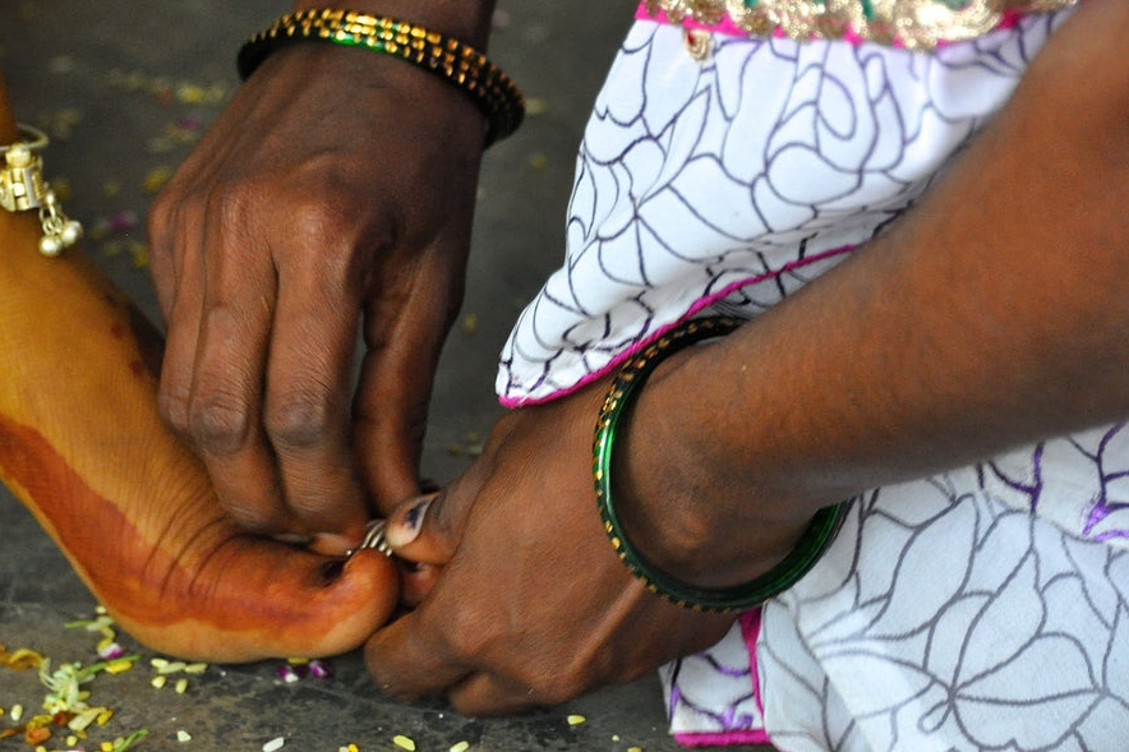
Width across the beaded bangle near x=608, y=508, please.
61 millimeters
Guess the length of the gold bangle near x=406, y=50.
65 millimeters
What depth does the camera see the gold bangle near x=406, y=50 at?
559 millimeters
